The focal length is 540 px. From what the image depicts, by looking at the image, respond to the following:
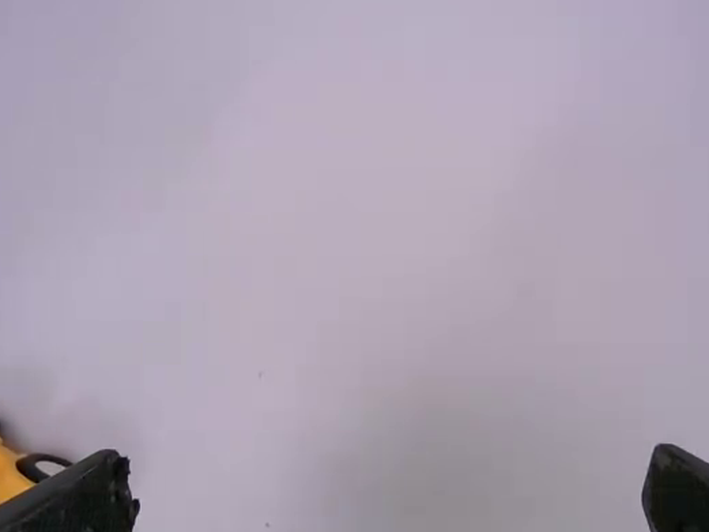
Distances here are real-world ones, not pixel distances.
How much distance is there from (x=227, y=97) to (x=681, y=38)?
0.783 ft

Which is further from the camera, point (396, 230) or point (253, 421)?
point (396, 230)

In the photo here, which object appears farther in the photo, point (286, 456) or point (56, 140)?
point (56, 140)

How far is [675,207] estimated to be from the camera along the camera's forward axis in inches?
9.71

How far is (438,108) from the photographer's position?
27.0 centimetres

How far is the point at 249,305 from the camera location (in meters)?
0.25

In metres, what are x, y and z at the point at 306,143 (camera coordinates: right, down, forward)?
(-0.023, -0.061, 0.269)

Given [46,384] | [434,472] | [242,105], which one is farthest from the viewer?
[242,105]

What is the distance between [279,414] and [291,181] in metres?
0.11

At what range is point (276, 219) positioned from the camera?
25.9 cm

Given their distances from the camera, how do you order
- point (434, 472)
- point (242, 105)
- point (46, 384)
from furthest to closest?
point (242, 105) → point (46, 384) → point (434, 472)

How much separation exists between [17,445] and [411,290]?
0.613 feet

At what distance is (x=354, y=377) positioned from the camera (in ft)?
0.77

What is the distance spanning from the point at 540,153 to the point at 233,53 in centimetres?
16.7

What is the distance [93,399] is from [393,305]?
0.461 feet

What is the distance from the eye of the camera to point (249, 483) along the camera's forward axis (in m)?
0.23

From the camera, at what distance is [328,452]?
0.23 metres

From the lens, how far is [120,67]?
28.9 cm

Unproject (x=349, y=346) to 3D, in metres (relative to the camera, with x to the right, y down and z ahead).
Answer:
(-0.002, 0.036, 0.239)

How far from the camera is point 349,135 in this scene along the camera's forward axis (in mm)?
269

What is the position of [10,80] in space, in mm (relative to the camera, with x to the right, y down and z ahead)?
(-180, -97, 292)

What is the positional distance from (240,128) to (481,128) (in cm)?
12.1

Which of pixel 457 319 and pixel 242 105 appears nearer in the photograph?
pixel 457 319
